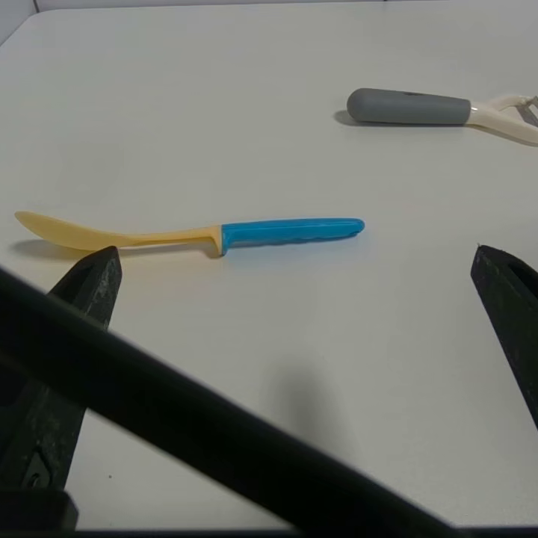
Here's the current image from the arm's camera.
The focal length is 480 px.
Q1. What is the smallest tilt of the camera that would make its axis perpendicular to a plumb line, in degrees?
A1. 45

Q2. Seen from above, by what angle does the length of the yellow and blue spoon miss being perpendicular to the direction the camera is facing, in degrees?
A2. 4

